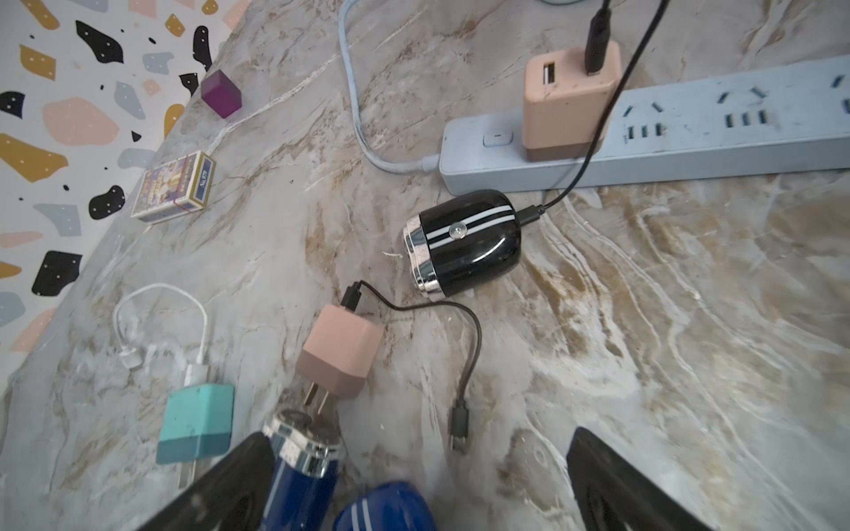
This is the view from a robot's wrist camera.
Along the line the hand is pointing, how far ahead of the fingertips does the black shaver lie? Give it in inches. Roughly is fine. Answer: Approx. 4 inches.
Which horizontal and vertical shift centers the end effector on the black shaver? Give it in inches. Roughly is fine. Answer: Right: 1 inch, then up: 1 inch.
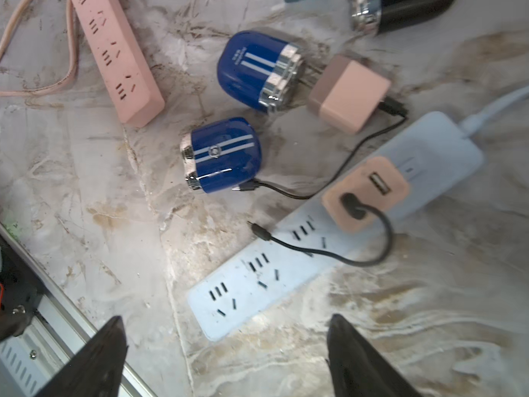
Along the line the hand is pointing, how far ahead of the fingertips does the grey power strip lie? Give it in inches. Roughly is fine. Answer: Approx. 4 inches.
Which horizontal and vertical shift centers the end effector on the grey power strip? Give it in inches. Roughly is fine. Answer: Right: 5 inches, then up: 1 inch.
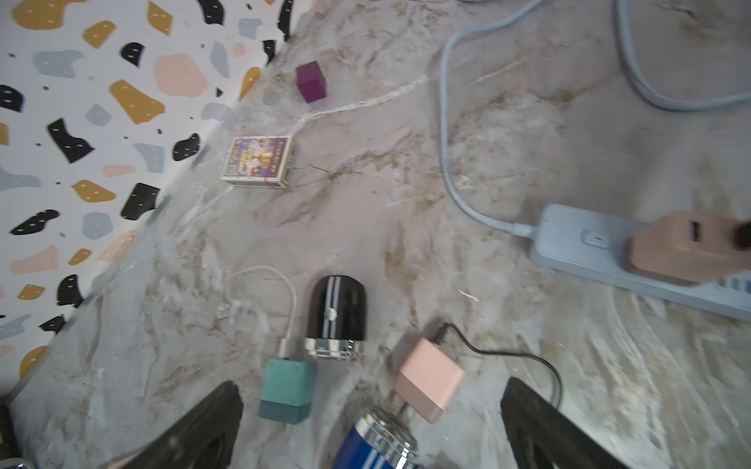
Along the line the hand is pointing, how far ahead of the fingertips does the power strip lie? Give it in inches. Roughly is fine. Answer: Approx. 5 inches.
